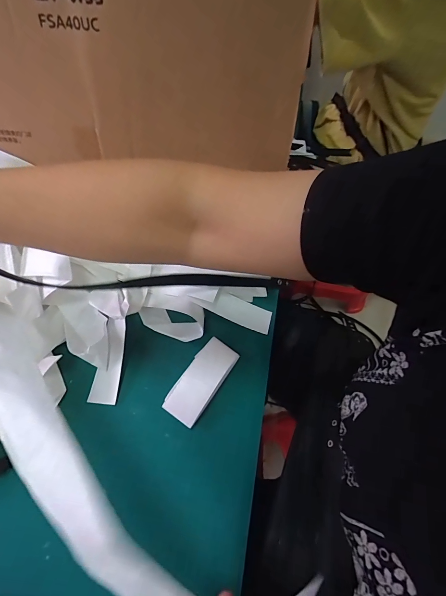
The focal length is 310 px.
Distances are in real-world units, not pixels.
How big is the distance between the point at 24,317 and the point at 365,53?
70.2 centimetres

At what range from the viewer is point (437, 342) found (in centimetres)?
21.1

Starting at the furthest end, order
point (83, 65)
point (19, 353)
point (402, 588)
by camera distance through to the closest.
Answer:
1. point (83, 65)
2. point (19, 353)
3. point (402, 588)

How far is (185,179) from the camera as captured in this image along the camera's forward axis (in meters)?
0.21

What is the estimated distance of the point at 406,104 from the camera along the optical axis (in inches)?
27.05

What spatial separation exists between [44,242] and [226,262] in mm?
145

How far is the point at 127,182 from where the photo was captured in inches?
8.45

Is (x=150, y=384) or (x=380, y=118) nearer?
(x=150, y=384)

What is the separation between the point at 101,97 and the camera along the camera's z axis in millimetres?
390

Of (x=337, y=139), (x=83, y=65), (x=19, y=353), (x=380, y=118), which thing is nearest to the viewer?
(x=19, y=353)

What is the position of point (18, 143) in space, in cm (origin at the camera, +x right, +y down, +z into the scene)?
(-30.1, -22.7, 45.3)

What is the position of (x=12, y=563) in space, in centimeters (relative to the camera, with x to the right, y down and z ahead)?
(-22.1, 27.8, 32.3)

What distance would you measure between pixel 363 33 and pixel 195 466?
72.1 centimetres

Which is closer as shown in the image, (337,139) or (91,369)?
(91,369)

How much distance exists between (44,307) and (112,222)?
26.3cm

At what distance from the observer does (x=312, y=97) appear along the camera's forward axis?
1046 millimetres

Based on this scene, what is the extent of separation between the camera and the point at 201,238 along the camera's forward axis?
23.6 centimetres

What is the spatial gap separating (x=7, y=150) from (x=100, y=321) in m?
0.29

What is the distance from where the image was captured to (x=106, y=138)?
1.435ft

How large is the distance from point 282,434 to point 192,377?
1.492 feet

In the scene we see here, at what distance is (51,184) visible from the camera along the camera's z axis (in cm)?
21.9

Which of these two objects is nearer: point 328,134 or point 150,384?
point 150,384

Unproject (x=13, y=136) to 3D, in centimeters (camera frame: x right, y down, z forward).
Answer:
(-30.5, -23.5, 44.8)
